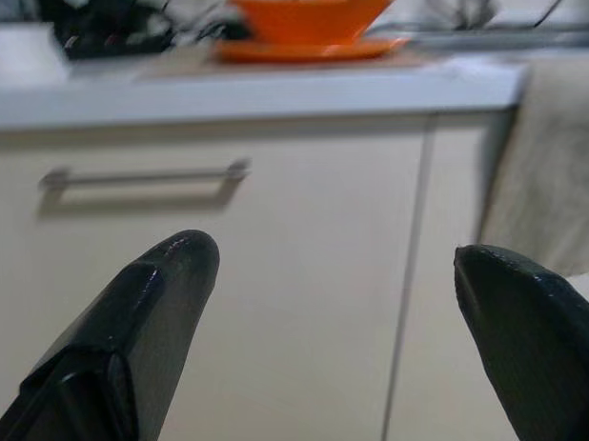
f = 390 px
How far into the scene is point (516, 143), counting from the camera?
38.0 centimetres.
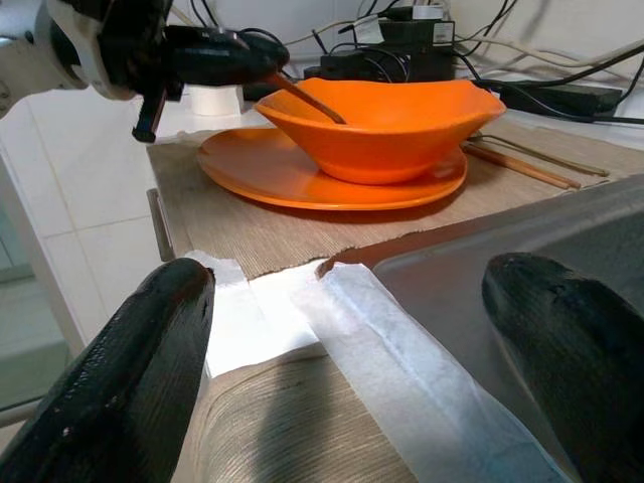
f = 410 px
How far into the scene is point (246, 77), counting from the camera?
25.9 centimetres.
